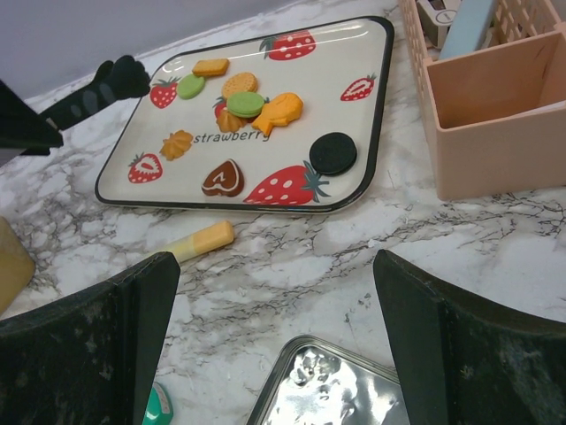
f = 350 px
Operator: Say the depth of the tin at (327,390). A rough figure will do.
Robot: 25 centimeters
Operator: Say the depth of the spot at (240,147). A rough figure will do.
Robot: 40 centimeters
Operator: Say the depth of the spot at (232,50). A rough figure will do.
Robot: 49 centimeters
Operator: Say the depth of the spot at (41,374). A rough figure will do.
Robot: 7 centimeters
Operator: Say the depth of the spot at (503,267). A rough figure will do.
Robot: 25 centimeters
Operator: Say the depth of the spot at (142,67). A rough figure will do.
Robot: 38 centimeters
